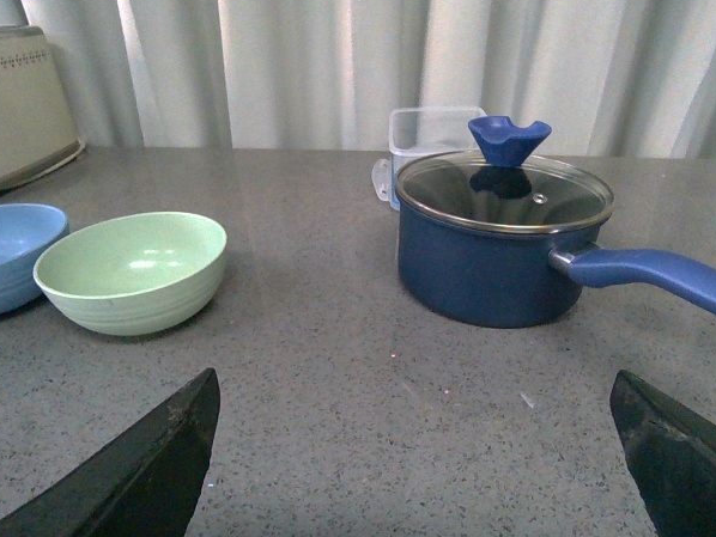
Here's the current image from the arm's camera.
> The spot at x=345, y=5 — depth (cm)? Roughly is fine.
I'd say 67 cm.
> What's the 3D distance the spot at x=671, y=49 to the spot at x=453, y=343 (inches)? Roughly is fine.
My estimate is 25 in.
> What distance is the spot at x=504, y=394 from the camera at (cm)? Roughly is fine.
That's 30 cm.
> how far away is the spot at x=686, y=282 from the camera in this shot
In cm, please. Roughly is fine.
About 25 cm.
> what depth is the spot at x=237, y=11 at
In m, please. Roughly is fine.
That's 0.68 m.
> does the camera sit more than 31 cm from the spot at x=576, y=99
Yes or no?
Yes
